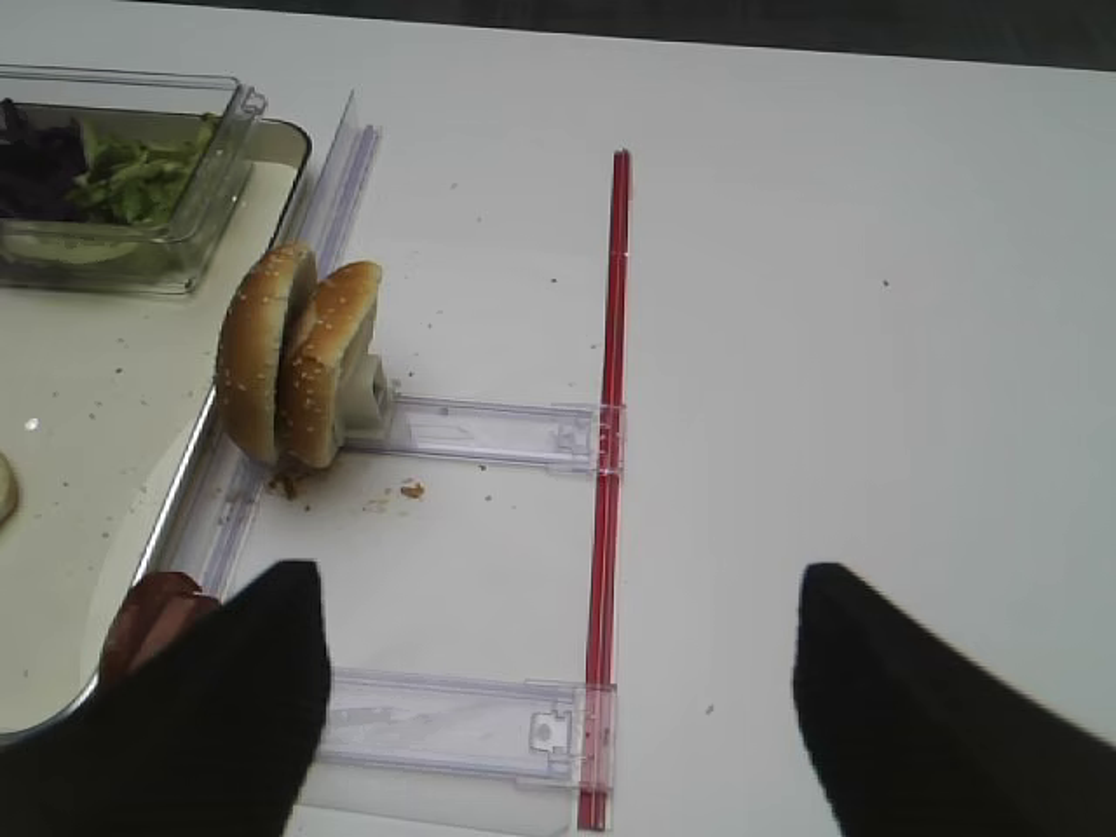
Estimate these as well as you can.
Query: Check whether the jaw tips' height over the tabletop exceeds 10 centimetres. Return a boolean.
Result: true
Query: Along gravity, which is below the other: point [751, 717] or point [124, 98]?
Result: point [751, 717]
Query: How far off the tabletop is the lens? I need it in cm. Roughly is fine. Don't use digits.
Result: thirty-four centimetres
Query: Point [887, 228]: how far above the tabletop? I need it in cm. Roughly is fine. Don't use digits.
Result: zero centimetres
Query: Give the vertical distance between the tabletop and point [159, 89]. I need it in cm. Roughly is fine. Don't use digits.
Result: five centimetres
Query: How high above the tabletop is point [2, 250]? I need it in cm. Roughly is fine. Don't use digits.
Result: two centimetres
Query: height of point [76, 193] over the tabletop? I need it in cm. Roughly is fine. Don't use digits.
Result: three centimetres
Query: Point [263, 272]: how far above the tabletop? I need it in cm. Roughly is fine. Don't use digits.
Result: ten centimetres
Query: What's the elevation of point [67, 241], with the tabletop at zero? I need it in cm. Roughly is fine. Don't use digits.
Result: three centimetres
